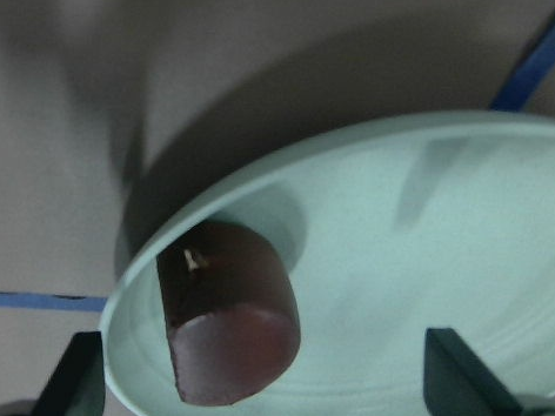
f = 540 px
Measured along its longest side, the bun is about 6 cm.
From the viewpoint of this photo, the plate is 19 cm away.
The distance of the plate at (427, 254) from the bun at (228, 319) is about 9 cm.
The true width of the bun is 4 cm.
